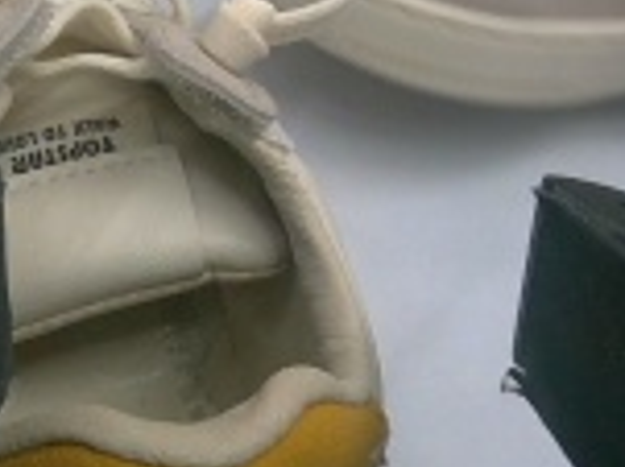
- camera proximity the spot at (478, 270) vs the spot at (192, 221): the spot at (192, 221)
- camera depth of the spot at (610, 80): 22.0 centimetres
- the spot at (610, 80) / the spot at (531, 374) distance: 13.1 centimetres
